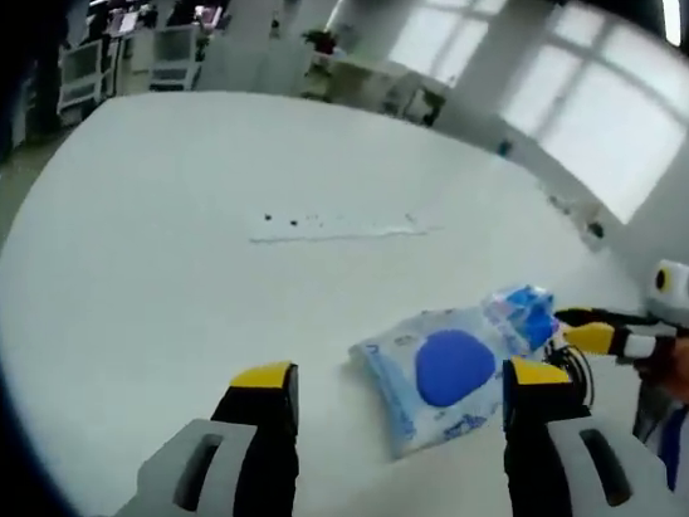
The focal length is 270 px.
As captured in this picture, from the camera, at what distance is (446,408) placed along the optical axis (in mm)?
210

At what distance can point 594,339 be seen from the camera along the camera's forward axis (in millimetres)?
150

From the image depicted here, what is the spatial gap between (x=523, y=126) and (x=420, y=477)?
8.951 feet

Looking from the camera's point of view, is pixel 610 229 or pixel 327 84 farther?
pixel 327 84

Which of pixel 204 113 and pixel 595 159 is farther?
pixel 595 159

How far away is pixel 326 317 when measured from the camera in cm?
25.6

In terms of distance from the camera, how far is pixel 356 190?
17.19 inches

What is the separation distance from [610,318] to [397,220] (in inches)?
13.33

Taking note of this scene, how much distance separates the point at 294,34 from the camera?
3681 mm

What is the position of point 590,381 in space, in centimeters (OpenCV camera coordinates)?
(40.7, 22.3, 27.5)

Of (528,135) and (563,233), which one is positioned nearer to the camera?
(563,233)

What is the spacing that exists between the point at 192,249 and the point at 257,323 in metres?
0.112

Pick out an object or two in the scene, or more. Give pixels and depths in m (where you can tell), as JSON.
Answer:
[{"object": "thin white strip", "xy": [342, 232], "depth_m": 0.352}, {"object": "small blue packet", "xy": [522, 316], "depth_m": 0.286}, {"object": "flat wipes pack", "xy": [449, 370], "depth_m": 0.236}, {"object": "white table", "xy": [154, 219]}]

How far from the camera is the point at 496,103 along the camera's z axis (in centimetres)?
206.3

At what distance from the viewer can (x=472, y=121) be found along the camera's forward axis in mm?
1432

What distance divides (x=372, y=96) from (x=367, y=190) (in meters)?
2.682

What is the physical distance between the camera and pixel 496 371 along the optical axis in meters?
0.250

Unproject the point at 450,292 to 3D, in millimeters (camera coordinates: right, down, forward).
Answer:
(141, 46, 335)
